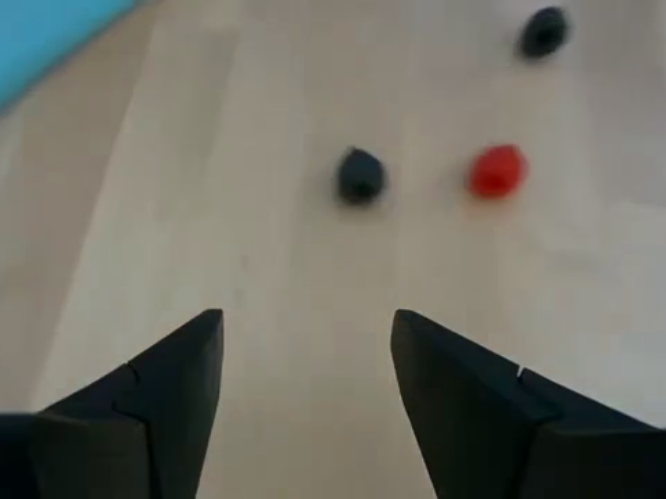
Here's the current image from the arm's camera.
To line the gripper up with the red berry seen at [498, 171], it should move 93mm right and 22mm up.
The gripper's remaining advance to be level with the red berry seen at [498, 171] is 108mm.
